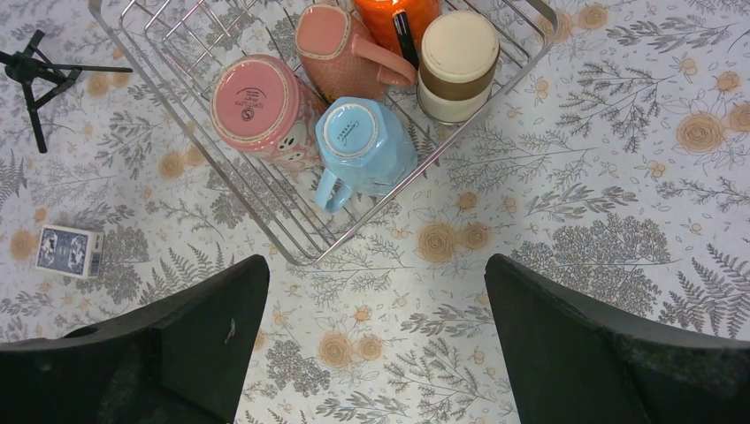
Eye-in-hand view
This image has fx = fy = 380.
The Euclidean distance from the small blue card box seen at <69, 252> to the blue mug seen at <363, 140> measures 19 inches.
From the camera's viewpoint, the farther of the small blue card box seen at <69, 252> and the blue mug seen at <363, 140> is the small blue card box.
